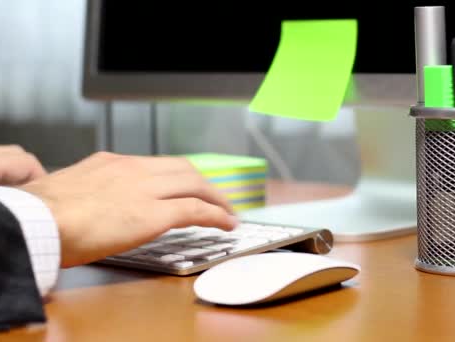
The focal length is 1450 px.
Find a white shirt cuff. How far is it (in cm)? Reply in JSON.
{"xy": [34, 232], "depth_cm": 88.7}
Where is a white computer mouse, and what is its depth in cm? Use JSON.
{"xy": [269, 278], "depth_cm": 88.2}
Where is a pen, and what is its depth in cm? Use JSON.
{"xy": [429, 42], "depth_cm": 97.9}
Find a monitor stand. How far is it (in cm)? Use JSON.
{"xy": [372, 189], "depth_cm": 124.4}
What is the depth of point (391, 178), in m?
1.23
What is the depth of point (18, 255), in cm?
85.9
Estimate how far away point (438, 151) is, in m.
0.95
